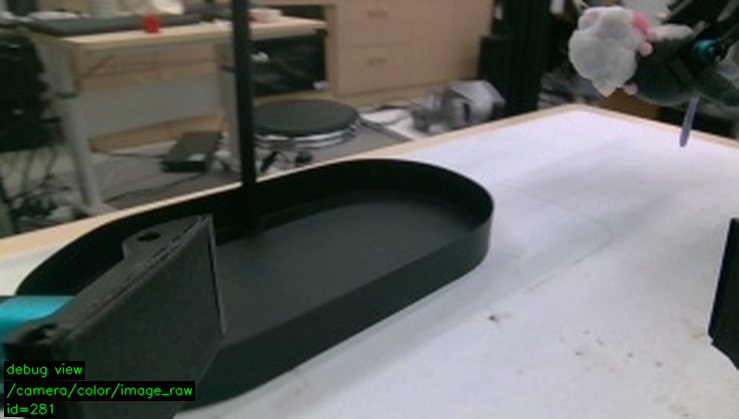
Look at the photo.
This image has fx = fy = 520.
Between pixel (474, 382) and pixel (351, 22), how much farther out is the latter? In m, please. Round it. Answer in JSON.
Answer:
{"estimate_m": 2.7}
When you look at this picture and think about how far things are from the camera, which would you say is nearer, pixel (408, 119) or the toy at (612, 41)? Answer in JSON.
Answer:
{"estimate": "toy at (612, 41)"}
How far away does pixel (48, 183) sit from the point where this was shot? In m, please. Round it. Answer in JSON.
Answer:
{"estimate_m": 2.0}
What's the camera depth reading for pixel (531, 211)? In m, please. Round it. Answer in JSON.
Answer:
{"estimate_m": 0.4}
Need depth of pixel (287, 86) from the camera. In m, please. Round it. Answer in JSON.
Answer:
{"estimate_m": 2.9}
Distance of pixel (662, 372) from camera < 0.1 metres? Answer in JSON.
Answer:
{"estimate": false}
